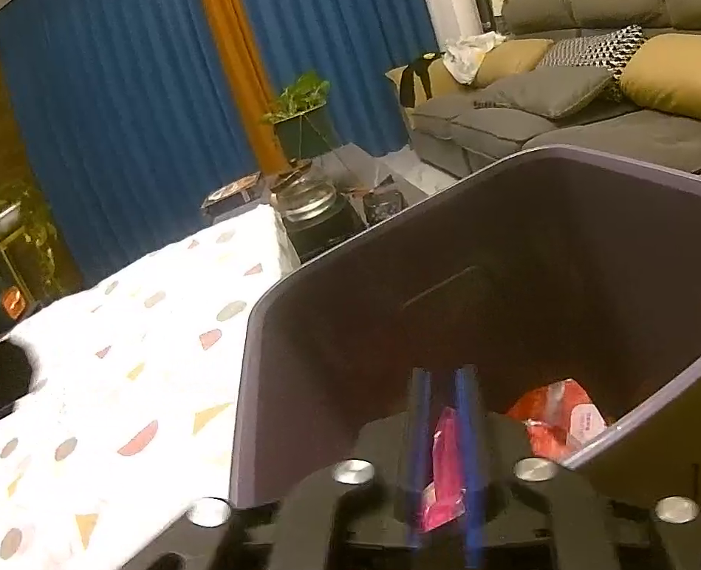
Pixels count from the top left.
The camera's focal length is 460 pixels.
<question>Ranking pixel <674, 139> and pixel <309, 30> by distance from the camera, which comes out farther? Format: JSON</question>
<answer>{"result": "pixel <309, 30>"}</answer>
<question>How far does the camera sit from pixel <230, 115>? Answer in m. No need to be exact. Format: JSON</question>
<answer>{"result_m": 3.0}</answer>
<question>How far away does pixel <96, 167> sit from the point where this was shot? Answer in m. No need to be exact. Format: JSON</question>
<answer>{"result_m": 3.0}</answer>
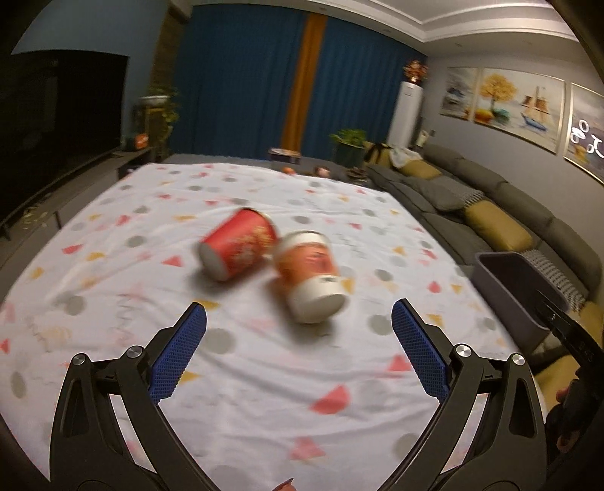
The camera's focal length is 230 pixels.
<question>Ranking pixel <187, 200> and pixel <273, 98> by distance from the camera, which comes out farther? Format: JSON</question>
<answer>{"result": "pixel <273, 98>"}</answer>
<question>How far does the camera sit from pixel <229, 80>? Answer in m. No need to be exact. Format: JSON</question>
<answer>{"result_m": 2.5}</answer>
<question>How far away does pixel <282, 203> sit from the point where this was shot? Answer in m. No need to be exact. Format: JSON</question>
<answer>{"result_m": 0.5}</answer>
